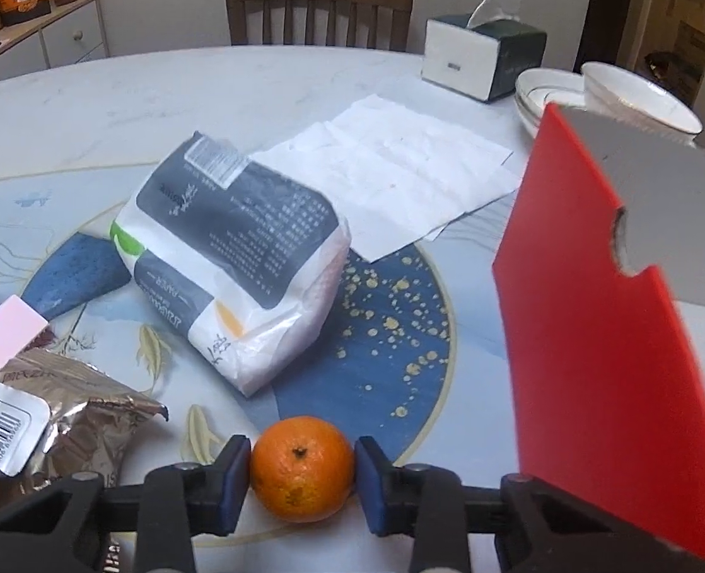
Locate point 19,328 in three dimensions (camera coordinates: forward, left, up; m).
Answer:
(0.201, 0.173, -0.018)

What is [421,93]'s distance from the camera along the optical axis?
0.454 metres

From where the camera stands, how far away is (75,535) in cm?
5.8

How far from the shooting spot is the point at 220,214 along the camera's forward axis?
202mm

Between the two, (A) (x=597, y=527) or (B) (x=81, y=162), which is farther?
(B) (x=81, y=162)

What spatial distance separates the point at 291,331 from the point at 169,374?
0.064 meters

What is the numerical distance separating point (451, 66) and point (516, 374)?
1.202 feet

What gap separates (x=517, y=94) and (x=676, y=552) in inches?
15.15

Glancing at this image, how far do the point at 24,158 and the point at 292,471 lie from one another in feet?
1.309

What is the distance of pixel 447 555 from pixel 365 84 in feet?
1.547

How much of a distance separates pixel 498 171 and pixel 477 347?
0.180 m

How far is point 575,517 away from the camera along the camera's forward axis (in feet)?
0.242

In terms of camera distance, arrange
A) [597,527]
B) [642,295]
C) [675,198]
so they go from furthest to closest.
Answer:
[675,198], [642,295], [597,527]

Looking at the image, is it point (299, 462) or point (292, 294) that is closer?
point (299, 462)

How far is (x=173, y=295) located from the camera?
0.199m

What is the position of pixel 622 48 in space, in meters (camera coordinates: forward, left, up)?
(2.374, -1.751, 1.557)

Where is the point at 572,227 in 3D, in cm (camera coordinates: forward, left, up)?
(16.9, -8.6, 2.5)

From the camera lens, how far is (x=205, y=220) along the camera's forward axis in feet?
0.674

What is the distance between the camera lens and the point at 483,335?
0.771 feet

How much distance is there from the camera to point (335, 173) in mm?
324

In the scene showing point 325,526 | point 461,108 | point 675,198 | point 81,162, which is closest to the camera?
point 325,526

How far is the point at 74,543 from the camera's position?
56 mm

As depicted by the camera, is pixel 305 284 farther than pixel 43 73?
No
